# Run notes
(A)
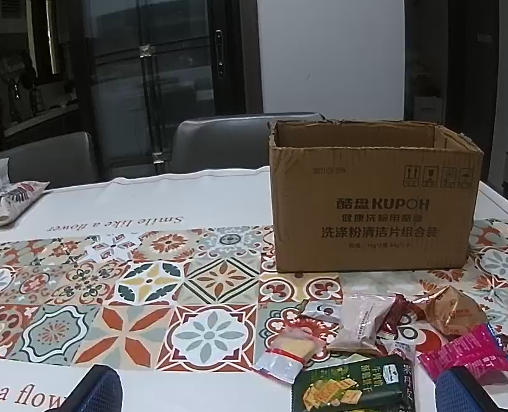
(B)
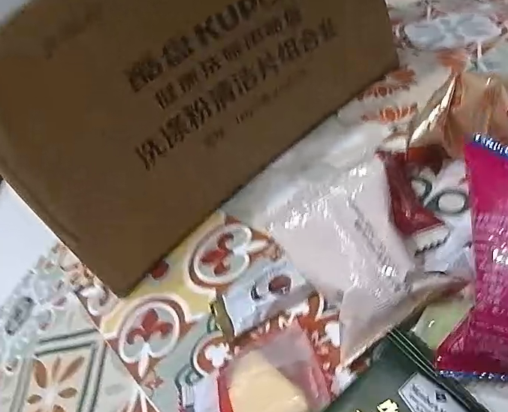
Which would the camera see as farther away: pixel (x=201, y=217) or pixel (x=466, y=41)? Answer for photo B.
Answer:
pixel (x=466, y=41)
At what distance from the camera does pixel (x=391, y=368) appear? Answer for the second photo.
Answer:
about 0.126 m
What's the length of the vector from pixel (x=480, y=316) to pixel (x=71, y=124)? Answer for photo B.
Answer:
about 0.175 m
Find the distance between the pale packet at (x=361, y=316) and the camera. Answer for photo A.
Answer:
about 0.310 m
